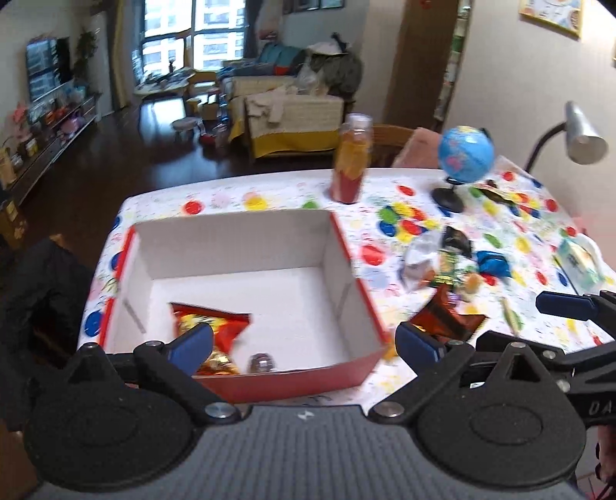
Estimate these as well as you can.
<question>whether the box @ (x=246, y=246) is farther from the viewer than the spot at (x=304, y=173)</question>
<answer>Nope</answer>
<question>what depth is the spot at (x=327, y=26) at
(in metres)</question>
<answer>2.12</answer>
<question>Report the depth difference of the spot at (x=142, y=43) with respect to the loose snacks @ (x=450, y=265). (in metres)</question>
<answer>2.69</answer>
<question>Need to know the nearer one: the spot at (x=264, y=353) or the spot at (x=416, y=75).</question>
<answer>spot at (x=264, y=353)</answer>
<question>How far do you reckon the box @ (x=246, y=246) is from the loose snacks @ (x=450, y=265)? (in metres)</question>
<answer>0.35</answer>
